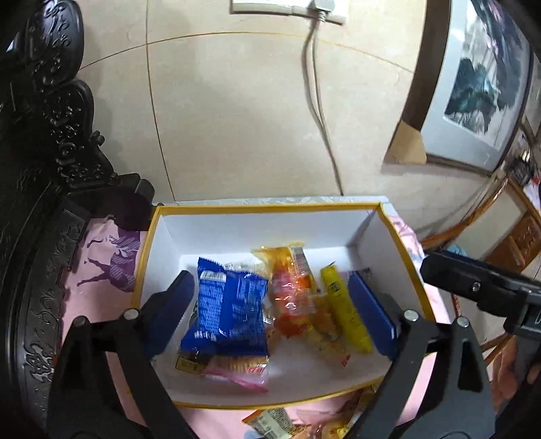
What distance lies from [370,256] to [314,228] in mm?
112

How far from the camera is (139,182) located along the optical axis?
0.987ft

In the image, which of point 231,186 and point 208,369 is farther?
point 231,186

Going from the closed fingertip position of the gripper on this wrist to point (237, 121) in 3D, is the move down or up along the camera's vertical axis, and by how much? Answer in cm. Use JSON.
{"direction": "up", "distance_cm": 19.3}

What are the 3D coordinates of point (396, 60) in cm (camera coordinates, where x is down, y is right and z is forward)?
(-28.2, 22.8, 24.5)

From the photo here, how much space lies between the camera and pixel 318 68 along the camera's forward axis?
0.265m

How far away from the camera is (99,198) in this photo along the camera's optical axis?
0.280 metres

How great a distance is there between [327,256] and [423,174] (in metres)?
0.404

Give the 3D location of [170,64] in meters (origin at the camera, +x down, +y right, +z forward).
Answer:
(-0.229, -0.151, 0.225)

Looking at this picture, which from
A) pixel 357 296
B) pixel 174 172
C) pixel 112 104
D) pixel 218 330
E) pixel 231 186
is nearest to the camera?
pixel 357 296

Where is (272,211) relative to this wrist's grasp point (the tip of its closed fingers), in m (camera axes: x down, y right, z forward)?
(-0.040, 0.003, 0.141)

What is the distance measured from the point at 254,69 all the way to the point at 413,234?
0.461 meters

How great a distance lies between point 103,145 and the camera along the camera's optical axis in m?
0.289

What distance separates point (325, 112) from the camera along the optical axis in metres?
0.327

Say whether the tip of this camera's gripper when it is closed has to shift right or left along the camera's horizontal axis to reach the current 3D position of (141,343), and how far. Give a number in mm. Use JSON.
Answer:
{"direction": "left", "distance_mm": 47}

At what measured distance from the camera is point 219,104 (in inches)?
11.56

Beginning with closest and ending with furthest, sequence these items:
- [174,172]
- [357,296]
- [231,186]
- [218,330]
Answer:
[357,296], [218,330], [174,172], [231,186]

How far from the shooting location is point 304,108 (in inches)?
12.52

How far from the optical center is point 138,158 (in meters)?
0.332

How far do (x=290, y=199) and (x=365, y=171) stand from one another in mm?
189

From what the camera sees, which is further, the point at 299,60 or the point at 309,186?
the point at 309,186

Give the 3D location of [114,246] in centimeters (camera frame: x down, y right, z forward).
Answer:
(5.9, -30.7, 32.1)

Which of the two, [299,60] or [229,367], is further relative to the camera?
[299,60]

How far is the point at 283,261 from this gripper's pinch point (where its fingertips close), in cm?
16.6

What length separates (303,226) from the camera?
0.993 ft

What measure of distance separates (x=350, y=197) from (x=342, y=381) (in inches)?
15.78

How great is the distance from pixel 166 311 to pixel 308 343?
239 mm
